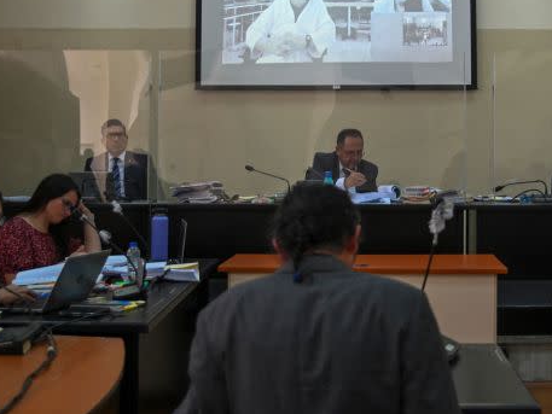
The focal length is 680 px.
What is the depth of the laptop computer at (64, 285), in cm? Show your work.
Edges: (10, 311), (108, 252)
True size ≈ 40.0 cm
Size in the image = √((108 - 10)² + (311 - 252)²) = 114 px
Depth = focal length · true size / size in the image = 680 · 40.0 / 114 = 238.6 cm
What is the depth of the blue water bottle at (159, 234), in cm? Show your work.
Edges: (160, 212), (159, 261)
True size ≈ 26.2 cm
Size in the image = √((160 - 159)² + (261 - 212)²) = 49 px
Depth = focal length · true size / size in the image = 680 · 26.2 / 49 = 363.6 cm
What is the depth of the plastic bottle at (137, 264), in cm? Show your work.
Edges: (132, 241), (140, 286)
True size ≈ 19.0 cm
Size in the image = √((140 - 132)² + (286 - 241)²) = 46 px
Depth = focal length · true size / size in the image = 680 · 19.0 / 46 = 280.9 cm
